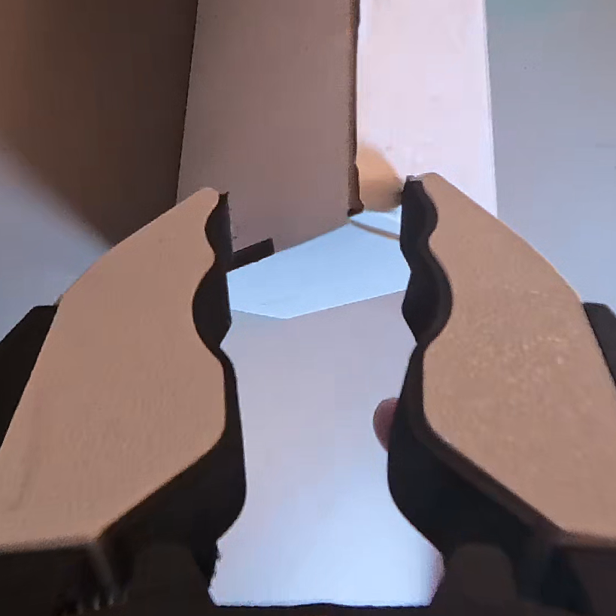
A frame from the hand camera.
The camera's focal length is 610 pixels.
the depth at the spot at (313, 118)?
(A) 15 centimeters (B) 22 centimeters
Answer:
(A)
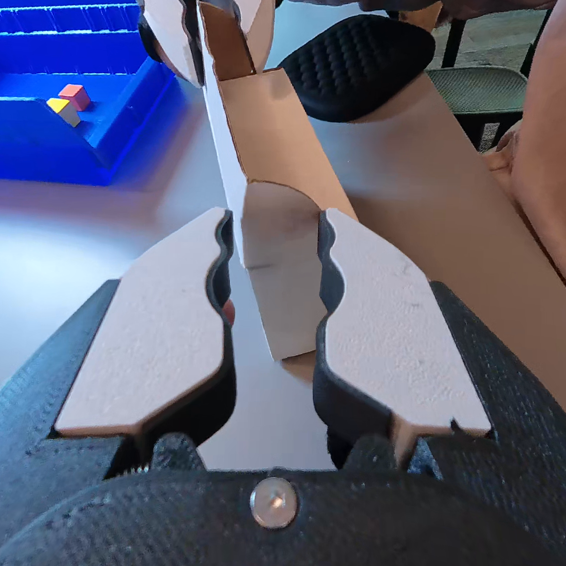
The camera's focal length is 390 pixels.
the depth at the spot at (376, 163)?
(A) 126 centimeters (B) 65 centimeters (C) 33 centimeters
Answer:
(C)
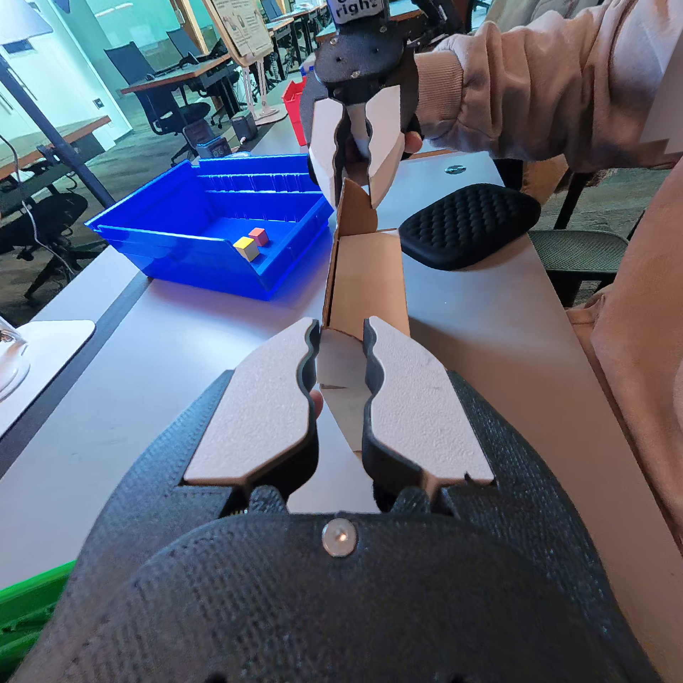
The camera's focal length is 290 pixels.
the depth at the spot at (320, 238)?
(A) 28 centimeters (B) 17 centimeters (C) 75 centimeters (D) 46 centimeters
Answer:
(D)
